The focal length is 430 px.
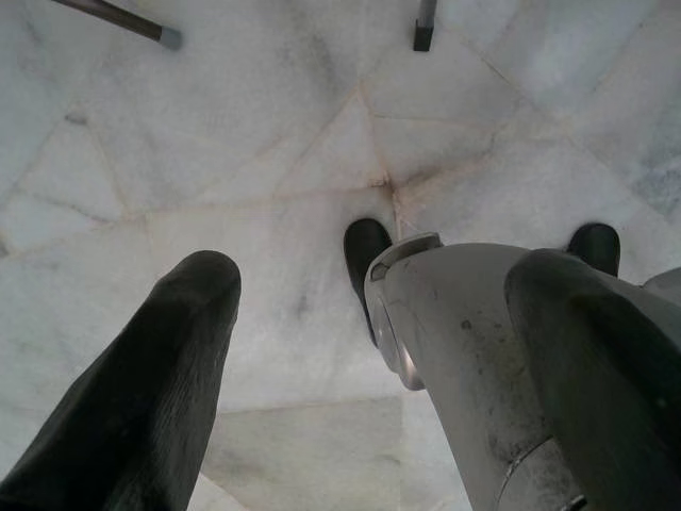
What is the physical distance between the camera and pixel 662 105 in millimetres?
568

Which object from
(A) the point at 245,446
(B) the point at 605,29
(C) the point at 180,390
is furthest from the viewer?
(A) the point at 245,446

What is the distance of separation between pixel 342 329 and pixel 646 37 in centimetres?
56.9

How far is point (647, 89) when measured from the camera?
565 millimetres

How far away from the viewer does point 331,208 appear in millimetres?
596

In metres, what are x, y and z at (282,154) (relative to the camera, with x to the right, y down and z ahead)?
(-0.084, -0.148, 0.586)

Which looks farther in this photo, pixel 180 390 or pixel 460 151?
pixel 460 151

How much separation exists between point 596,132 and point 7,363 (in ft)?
3.068

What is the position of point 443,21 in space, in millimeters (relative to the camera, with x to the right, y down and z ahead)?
(132, -319, 555)

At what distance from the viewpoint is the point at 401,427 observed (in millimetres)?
641

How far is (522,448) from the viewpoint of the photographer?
9.7 cm

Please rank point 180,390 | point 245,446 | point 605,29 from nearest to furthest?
point 180,390, point 605,29, point 245,446

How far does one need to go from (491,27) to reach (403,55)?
0.121 meters

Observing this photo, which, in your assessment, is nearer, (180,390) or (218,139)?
(180,390)

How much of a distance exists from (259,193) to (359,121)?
0.557ft

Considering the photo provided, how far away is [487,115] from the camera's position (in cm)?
57.3

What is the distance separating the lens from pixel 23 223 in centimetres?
61.3

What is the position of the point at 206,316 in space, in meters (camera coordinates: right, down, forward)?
(-0.024, 0.010, 0.076)

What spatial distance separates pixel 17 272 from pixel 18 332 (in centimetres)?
9.6

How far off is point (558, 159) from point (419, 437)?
449 mm

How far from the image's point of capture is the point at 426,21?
20.96 inches

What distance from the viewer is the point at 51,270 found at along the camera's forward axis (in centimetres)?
62.5

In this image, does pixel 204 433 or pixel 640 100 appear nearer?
pixel 204 433
